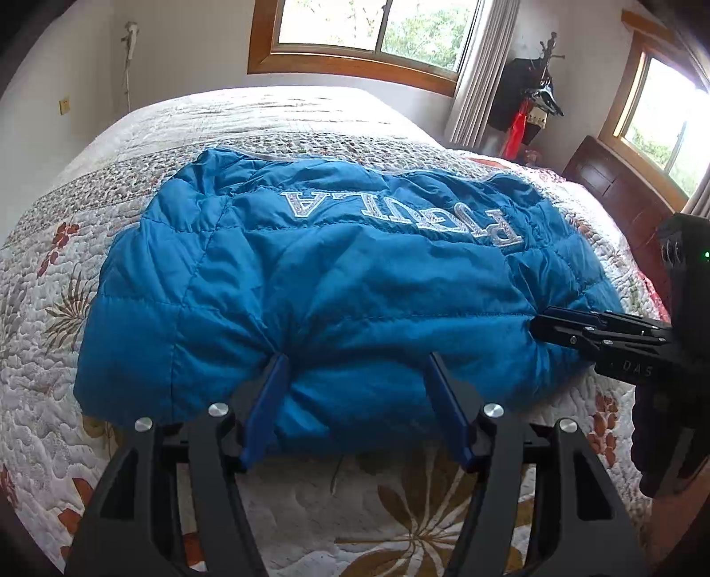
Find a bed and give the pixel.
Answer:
(311, 120)

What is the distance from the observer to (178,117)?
0.499 m

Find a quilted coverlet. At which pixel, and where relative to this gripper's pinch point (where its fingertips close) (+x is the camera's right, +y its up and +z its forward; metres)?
(400, 502), offset (0.025, -0.087, -0.008)

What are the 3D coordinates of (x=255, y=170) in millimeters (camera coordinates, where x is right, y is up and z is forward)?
(-98, 117, 233)

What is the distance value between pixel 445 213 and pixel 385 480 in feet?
0.694

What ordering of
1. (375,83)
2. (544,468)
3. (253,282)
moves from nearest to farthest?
(544,468) < (253,282) < (375,83)

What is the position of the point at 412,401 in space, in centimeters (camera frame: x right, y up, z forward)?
(2.8, -5.4, 12.5)

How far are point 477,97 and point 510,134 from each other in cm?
43.2

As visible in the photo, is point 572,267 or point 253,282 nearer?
point 253,282

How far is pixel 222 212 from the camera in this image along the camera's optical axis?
0.166 m

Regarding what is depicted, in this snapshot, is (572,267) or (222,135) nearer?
(572,267)

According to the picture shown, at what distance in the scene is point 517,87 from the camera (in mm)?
1407

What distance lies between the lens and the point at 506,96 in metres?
1.501

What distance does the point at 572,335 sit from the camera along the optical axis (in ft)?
0.456

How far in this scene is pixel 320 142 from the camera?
0.395 metres

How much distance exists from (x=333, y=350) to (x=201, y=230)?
0.113 m

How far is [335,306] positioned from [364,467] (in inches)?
3.77

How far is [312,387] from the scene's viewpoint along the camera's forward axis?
12.1 centimetres

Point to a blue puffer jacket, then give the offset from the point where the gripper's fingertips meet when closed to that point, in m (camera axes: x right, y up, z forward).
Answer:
(337, 293), offset (-0.009, 0.034, 0.004)

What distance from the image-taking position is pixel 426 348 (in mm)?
134
